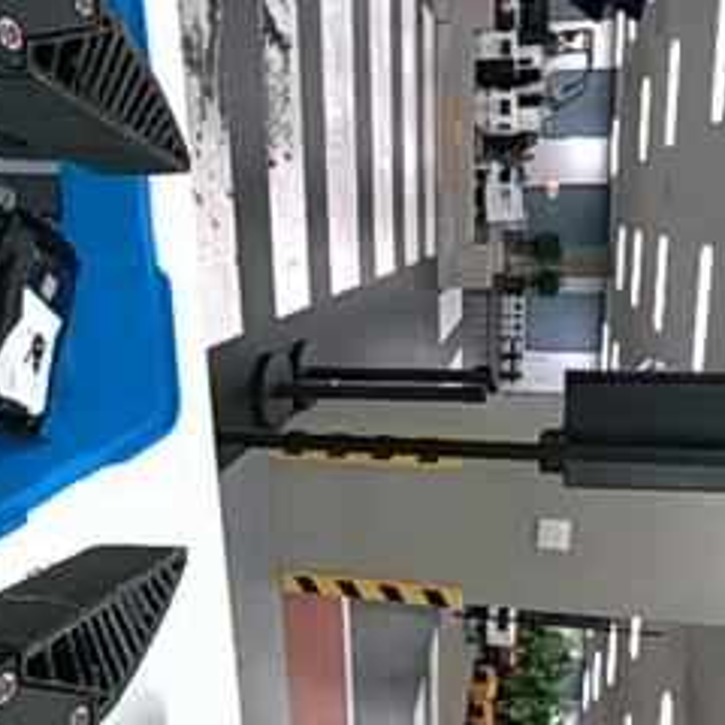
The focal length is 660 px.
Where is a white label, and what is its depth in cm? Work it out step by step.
Position in the image: (22, 367)
Opposite edges: (18, 400), (37, 296)
Size in the image = √((37 − 18)² + (400 − 296)²) = 106 px
Physical size ≈ 6.5 cm
Distance from the camera = focal length × physical size / size in the image = 660 × 6.5 / 106 = 40.5 cm
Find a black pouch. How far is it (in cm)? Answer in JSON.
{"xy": [22, 306], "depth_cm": 38.9}
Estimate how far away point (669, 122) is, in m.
8.04
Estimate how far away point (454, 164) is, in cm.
714.0
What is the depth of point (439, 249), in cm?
690.9
